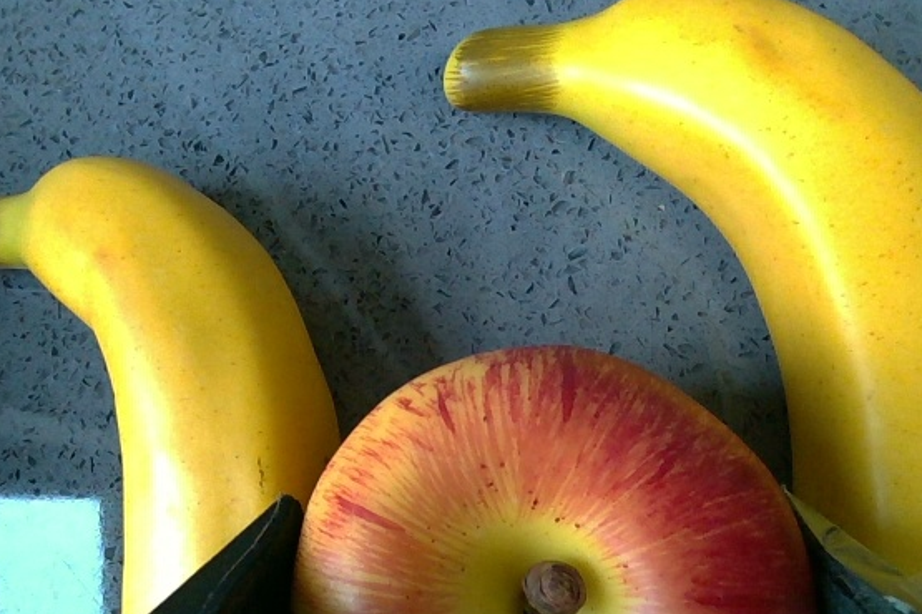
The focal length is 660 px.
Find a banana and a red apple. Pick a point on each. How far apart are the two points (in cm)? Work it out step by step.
Banana: at (223, 399), depth ≈ 10.9 cm
Red apple: at (507, 462), depth ≈ 7.6 cm
Difference in the image plane ≈ 4.5 cm
Depth difference = 10.9 - 7.6 = 3.3 cm
Total distance = √(difference in the image plane² + depth difference²) = √(4.5² + 3.3²) = 5.6 cm
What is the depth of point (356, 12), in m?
0.171
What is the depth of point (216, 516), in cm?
10.4
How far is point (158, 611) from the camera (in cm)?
7.2
